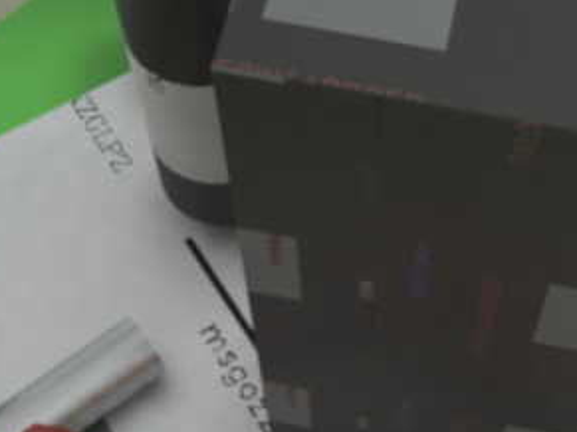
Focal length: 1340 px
The range from the camera to the spot at pixel x=193, y=84 is 50.0 centimetres.
The spot at pixel x=211, y=58 sits 48.6 centimetres from the camera.
The picture puts the spot at pixel x=155, y=84 at a depth of 51.0 centimetres.
The segment joining the spot at pixel x=211, y=58 and the spot at pixel x=443, y=42 has a length of 18.8 centimetres.
From the viewpoint of this photo, the spot at pixel x=322, y=387 is 48.4 centimetres away.
